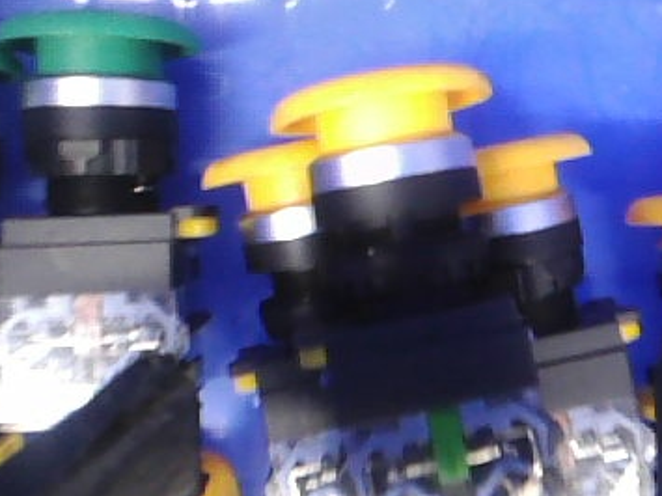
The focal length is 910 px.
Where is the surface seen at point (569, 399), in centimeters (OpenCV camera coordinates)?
(4.5, 2.9, 17.1)

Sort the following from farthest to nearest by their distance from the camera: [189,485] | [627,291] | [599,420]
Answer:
1. [627,291]
2. [599,420]
3. [189,485]

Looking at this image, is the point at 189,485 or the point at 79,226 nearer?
the point at 189,485

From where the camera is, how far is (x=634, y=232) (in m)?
0.197

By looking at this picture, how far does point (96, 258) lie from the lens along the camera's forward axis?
176mm

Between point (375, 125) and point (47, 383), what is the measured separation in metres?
0.079

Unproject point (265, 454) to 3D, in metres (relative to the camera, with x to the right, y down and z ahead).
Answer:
(-0.013, 0.043, 0.195)

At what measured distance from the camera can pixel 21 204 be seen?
0.196 metres

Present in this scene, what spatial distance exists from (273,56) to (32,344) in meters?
0.078

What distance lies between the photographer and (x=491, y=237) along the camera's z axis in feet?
0.563

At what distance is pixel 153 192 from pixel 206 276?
0.092 ft

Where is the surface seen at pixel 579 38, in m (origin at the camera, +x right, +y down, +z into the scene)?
(0.055, -0.047, 0.199)

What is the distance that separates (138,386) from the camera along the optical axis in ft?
0.335

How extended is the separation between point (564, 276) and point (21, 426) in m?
0.104

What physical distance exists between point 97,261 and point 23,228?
0.60 inches

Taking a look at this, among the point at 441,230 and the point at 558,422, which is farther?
the point at 558,422

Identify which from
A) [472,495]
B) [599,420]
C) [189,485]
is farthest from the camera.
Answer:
[599,420]

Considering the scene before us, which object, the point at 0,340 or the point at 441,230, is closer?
the point at 441,230

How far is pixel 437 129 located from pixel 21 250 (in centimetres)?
8.2

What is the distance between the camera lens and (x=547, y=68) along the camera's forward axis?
199mm

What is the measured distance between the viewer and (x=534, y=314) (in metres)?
0.174

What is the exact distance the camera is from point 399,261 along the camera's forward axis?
15.0cm

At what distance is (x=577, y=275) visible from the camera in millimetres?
174
